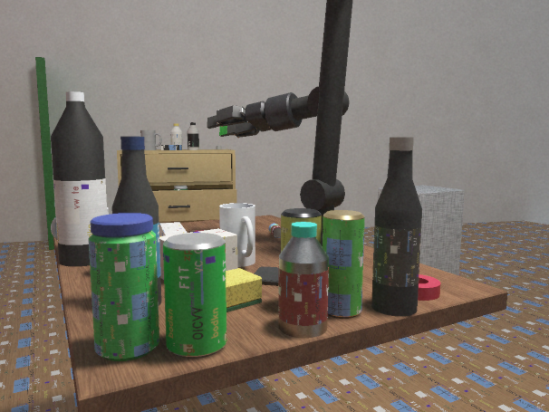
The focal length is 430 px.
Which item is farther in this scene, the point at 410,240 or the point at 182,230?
the point at 182,230

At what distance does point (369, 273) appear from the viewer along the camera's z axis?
748mm

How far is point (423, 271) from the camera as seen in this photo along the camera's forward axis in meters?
0.765

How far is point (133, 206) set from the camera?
0.558 meters

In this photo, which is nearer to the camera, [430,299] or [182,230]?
[430,299]

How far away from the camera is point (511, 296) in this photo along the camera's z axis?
8.137 feet

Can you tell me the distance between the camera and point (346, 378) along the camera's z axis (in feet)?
5.304

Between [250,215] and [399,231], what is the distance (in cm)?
30.7

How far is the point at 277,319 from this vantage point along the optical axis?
55.7cm

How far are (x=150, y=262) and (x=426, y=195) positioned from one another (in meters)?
1.857

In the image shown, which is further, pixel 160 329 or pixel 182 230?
pixel 182 230

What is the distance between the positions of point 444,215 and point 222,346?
193.0 cm

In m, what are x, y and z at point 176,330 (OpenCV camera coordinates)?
(-0.102, 0.129, 0.451)

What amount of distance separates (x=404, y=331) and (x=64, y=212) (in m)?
0.597

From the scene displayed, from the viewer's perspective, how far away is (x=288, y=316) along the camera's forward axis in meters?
0.507

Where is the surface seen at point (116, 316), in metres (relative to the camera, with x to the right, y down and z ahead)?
(-0.158, 0.111, 0.436)

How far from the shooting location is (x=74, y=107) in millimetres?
767
